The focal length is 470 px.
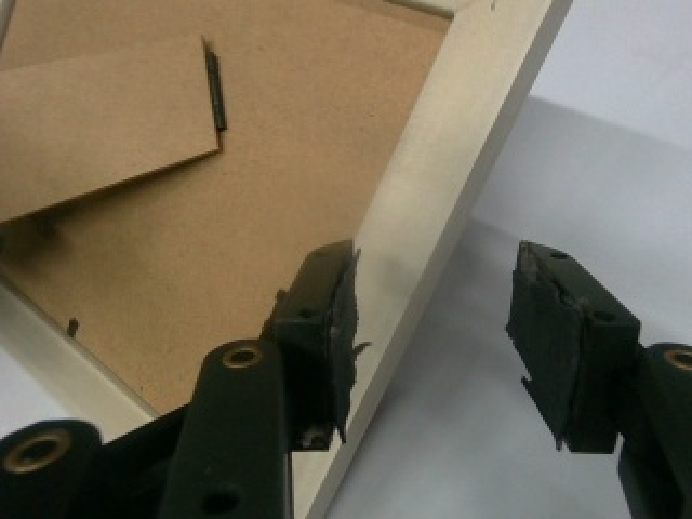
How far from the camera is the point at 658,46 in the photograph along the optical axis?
0.22 m

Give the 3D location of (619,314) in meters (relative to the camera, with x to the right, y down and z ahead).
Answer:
(0.042, 0.008, 0.068)

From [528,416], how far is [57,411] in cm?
19.2

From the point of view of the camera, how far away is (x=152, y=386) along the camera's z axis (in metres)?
0.18

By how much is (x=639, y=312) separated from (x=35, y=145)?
0.733ft

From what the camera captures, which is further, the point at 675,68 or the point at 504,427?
the point at 675,68

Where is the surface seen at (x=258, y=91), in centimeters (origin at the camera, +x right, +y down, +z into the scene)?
(-2.9, -5.6, 15.9)

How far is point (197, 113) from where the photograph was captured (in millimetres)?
166

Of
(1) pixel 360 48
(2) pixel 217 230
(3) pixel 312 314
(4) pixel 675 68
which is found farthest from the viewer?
(4) pixel 675 68

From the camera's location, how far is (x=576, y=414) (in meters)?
0.07

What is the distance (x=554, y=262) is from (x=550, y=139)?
145 mm

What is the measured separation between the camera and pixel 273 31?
156mm

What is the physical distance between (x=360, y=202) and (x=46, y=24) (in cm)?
17.6

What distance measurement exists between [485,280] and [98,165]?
0.486 ft

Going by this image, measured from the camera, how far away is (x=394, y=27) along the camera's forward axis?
135 mm

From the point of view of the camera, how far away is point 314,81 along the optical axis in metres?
0.15

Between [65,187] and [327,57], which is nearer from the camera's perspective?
[327,57]

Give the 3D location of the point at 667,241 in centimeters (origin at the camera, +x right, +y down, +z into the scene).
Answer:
(12.7, -0.7, 17.4)

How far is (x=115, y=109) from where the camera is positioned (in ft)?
0.55

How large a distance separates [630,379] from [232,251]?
0.415 feet

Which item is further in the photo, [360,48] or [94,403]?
[94,403]

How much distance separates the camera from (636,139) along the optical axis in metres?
0.20

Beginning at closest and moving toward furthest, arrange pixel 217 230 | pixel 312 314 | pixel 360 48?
pixel 312 314
pixel 360 48
pixel 217 230
